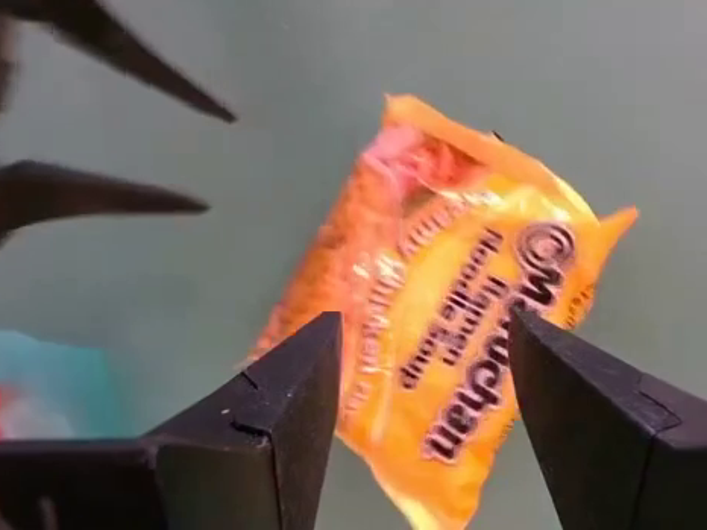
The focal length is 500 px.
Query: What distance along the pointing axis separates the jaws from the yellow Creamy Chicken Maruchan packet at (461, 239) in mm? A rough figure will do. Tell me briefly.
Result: Looks like 96 mm.
